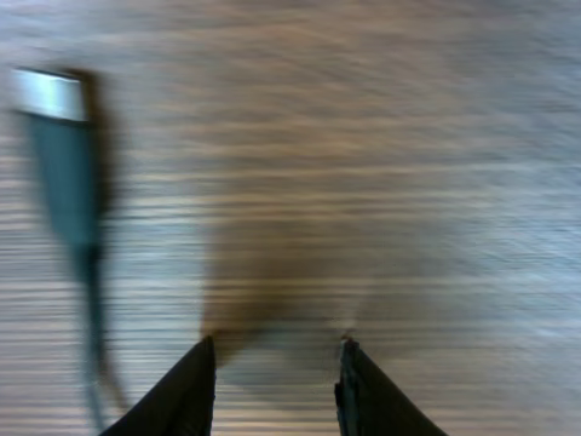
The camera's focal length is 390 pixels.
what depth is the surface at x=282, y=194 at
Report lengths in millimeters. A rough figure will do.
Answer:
74 millimeters.
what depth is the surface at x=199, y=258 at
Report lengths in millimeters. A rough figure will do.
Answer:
82 millimeters.
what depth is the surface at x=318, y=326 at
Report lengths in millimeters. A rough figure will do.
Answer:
91 millimeters.
